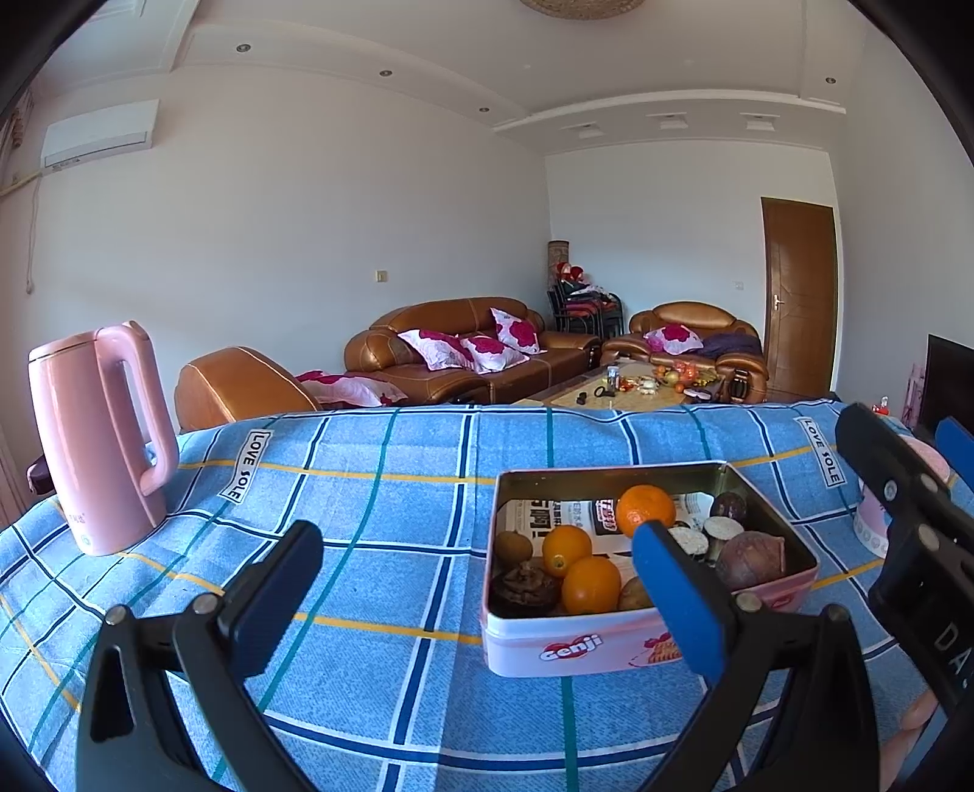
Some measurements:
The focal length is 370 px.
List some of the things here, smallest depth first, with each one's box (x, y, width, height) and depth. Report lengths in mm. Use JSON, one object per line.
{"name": "dark brown dried fruit", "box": [715, 531, 70, 60], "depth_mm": 158}
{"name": "orange fruit", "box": [561, 556, 61, 59], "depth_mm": 184}
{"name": "dark brown dried fruit", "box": [488, 561, 73, 57], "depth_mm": 195}
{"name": "orange fruit", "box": [542, 525, 50, 53], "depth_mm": 220}
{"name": "dark brown dried fruit", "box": [710, 492, 37, 31], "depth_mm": 226}
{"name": "orange fruit", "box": [615, 484, 61, 54], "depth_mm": 247}
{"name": "pink rectangular tin box", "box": [481, 461, 338, 216], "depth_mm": 296}
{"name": "white pink floral pillow", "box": [296, 370, 111, 37], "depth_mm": 1341}
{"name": "wooden coffee table", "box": [514, 360, 179, 52], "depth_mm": 1718}
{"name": "white pink floral pillow", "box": [398, 330, 77, 41], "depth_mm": 2263}
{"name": "brown leather sofa", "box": [345, 297, 256, 108], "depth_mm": 2343}
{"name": "white pink floral pillow", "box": [461, 334, 68, 40], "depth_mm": 2516}
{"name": "white pink floral pillow", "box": [644, 324, 60, 31], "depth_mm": 2970}
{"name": "white pink floral pillow", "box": [491, 308, 51, 47], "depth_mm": 3049}
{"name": "brown leather sofa", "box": [601, 301, 168, 102], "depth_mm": 3076}

